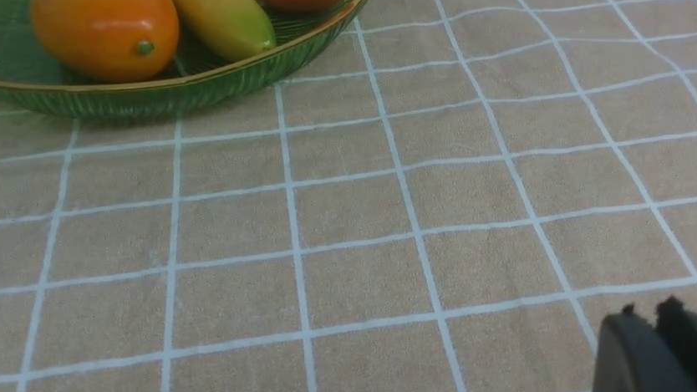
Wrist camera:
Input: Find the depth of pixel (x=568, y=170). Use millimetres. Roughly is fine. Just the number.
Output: 320
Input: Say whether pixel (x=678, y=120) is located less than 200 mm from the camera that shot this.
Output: no
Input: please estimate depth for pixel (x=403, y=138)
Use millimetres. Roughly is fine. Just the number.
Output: 342
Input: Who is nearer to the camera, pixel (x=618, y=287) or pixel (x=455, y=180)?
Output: pixel (x=618, y=287)
